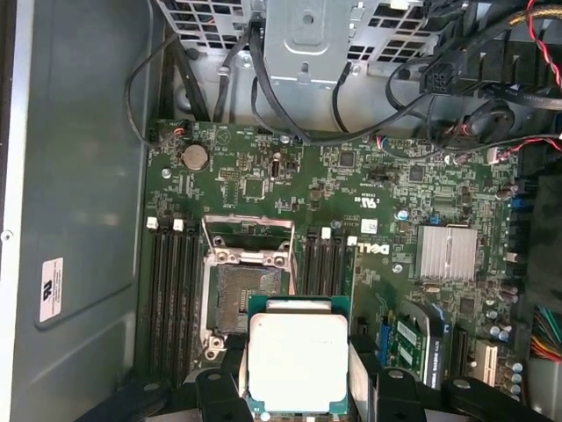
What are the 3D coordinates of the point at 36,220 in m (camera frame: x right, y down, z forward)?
(-0.116, 0.002, 0.162)

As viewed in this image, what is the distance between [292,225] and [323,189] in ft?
0.13

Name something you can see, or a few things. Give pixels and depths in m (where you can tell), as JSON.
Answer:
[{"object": "cpu", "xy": [297, 360], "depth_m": 0.144}, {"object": "open dark socket", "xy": [248, 294]}, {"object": "silver heatsink", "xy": [446, 252], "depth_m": 0.281}]

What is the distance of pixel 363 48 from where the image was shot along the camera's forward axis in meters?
0.27

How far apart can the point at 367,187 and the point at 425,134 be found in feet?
0.24

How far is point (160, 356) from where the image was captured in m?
0.29

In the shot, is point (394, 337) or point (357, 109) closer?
point (394, 337)

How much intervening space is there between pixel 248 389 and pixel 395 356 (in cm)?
15.8

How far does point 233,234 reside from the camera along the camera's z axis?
0.29 meters

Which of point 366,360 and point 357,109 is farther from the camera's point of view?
point 357,109

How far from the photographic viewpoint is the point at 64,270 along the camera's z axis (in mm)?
188

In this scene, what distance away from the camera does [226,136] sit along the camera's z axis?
28.7 centimetres

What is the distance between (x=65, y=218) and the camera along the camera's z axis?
0.607ft

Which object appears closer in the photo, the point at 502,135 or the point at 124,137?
the point at 124,137

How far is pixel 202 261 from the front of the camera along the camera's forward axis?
0.943 feet

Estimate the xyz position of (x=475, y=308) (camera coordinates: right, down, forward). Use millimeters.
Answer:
(164, 78, 291)

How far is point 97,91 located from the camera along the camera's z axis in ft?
0.68

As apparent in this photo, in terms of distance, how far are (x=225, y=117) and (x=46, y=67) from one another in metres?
0.15
